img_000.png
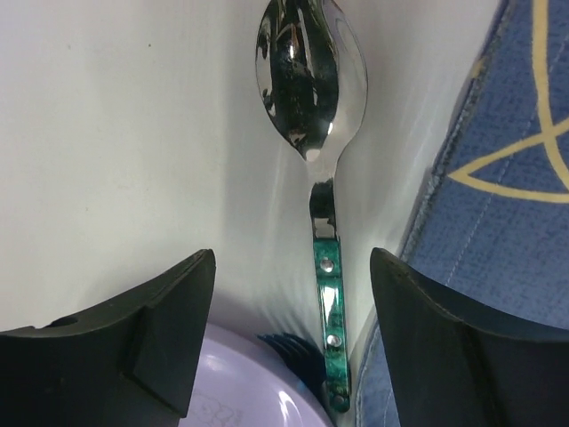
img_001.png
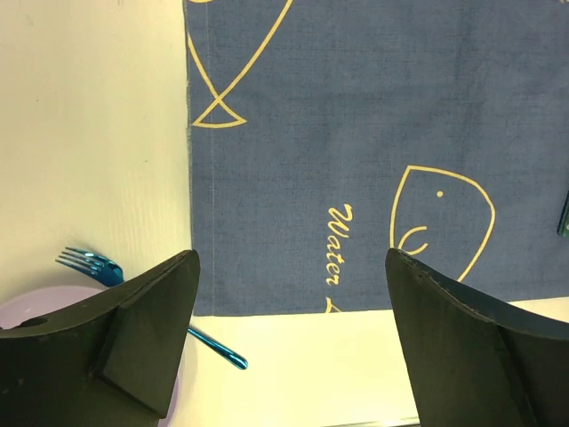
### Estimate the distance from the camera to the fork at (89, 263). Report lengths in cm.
33.3 centimeters from the camera.

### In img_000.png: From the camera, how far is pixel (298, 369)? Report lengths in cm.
That's 20.0 centimeters.

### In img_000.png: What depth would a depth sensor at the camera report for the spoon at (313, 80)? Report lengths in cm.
It's 11.8 centimeters away.

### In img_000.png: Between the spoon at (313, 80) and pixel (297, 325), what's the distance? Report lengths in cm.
I get 13.0 centimeters.

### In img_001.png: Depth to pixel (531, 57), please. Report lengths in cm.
The camera is 35.8 centimeters from pixel (531, 57).

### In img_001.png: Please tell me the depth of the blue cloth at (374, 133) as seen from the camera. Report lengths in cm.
Estimated at 35.0 centimeters.

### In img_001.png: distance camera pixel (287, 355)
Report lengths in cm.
Maybe 37.5 centimeters.

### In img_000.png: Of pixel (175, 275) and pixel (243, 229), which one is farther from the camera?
The farther one is pixel (243, 229).

